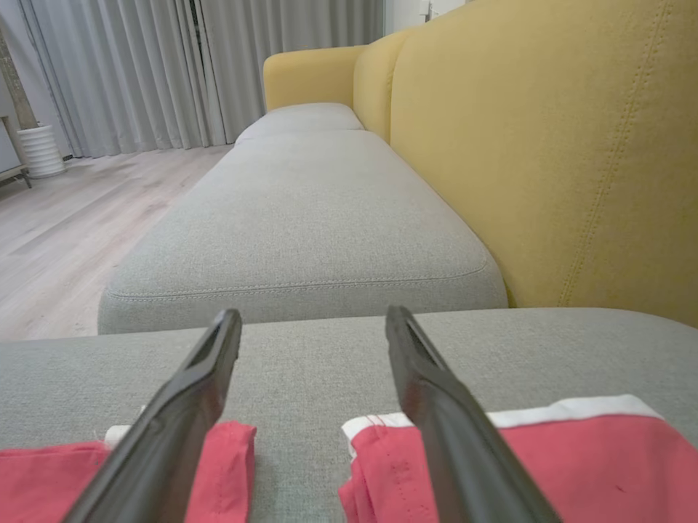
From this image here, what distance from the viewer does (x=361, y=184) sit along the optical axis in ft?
2.270

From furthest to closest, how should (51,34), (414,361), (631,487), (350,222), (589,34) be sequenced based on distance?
1. (51,34)
2. (350,222)
3. (589,34)
4. (631,487)
5. (414,361)

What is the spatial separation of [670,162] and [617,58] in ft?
0.353

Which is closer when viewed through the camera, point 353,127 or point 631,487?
point 631,487

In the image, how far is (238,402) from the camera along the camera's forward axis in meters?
0.217

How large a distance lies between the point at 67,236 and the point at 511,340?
1.837 metres

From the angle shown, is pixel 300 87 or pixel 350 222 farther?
pixel 300 87

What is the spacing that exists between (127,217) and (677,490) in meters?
1.992

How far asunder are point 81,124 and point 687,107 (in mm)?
4080

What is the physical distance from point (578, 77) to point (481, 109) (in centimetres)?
22.4

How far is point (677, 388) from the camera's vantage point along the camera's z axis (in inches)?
9.69

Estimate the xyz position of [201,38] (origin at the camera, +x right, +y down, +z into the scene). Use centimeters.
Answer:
(-123.4, -187.0, 298.3)

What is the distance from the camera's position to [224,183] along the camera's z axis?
0.745 metres

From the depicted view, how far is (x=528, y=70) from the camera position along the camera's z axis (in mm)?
482

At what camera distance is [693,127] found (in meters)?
0.346

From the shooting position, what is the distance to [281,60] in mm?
2425

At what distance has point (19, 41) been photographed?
8.702ft

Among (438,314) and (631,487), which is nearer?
(631,487)

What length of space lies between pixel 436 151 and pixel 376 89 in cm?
86.0

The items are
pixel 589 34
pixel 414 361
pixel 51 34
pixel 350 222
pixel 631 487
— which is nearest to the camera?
pixel 414 361

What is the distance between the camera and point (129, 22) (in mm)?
2863

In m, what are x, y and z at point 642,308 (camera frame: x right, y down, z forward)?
(0.324, 0.053, 0.421)

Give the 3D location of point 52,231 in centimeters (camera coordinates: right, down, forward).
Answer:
(-140.6, -15.1, 155.5)
